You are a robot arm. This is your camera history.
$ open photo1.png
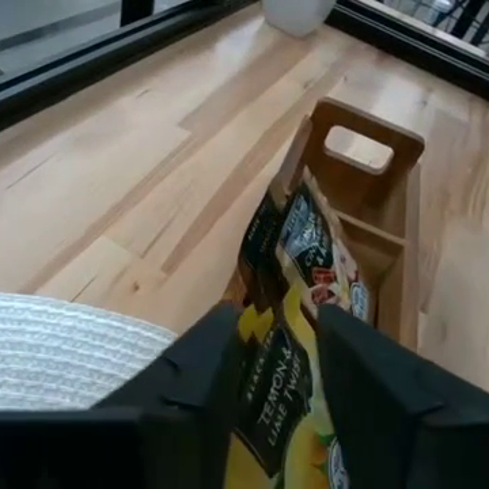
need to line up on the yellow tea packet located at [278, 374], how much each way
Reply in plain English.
1 mm to the left and 25 mm down, then it's aligned.
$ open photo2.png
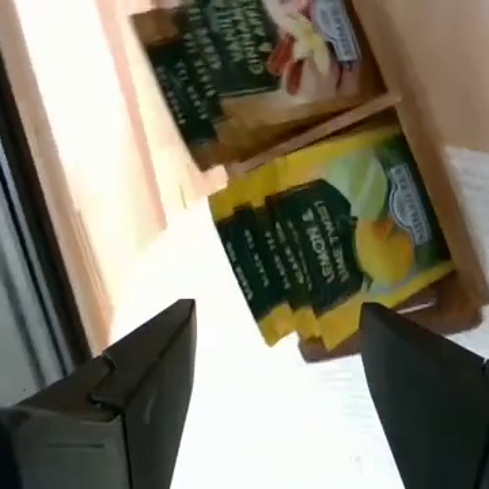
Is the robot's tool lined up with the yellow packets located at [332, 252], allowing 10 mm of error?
no
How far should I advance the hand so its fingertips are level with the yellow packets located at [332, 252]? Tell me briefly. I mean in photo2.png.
The yellow packets located at [332, 252]: 53 mm.
